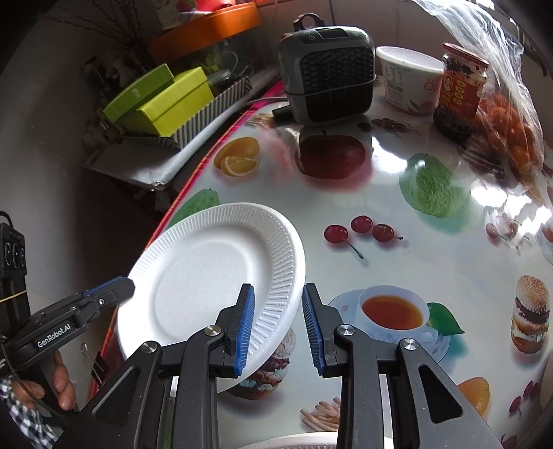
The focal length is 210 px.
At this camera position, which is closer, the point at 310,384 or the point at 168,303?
the point at 310,384

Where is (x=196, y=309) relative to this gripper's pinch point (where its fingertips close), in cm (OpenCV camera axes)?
(-6.1, 2.0, 1.6)

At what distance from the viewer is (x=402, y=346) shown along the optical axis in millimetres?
61

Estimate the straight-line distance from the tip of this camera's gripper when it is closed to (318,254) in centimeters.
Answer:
6.1

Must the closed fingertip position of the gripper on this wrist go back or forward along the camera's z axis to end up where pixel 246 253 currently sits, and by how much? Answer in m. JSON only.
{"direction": "forward", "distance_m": 0.032}

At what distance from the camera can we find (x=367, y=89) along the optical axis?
0.200 m

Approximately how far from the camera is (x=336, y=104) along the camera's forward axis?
0.216 meters

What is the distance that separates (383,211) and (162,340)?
222 mm

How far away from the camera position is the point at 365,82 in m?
0.190

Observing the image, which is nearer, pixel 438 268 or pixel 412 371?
pixel 412 371

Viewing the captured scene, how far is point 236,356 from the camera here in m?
0.067

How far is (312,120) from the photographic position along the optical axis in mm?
235

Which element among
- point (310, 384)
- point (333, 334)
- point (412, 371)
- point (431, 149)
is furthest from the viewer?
point (431, 149)

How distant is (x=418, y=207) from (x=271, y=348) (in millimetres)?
177

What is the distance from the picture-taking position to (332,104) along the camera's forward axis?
0.215 m

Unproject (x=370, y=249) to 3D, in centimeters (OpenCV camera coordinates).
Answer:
(7.9, 1.3, 16.6)

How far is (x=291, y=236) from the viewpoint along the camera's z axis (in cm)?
14.1

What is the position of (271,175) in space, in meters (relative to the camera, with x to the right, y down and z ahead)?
(-0.005, -0.067, 0.233)

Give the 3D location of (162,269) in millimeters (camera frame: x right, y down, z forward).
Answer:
(-108, 33, 180)

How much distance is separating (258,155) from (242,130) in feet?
0.245

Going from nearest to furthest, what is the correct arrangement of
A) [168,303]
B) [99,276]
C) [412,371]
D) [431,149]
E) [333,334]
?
[412,371]
[333,334]
[168,303]
[431,149]
[99,276]

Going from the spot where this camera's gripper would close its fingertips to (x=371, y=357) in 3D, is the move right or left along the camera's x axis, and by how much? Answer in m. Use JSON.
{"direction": "right", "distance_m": 0.031}

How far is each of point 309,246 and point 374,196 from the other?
81 millimetres

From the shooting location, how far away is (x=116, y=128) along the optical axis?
48.5 centimetres

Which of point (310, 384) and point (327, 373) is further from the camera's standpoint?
point (310, 384)

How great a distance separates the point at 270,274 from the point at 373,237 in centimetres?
9.5

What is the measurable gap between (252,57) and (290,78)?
0.379 metres
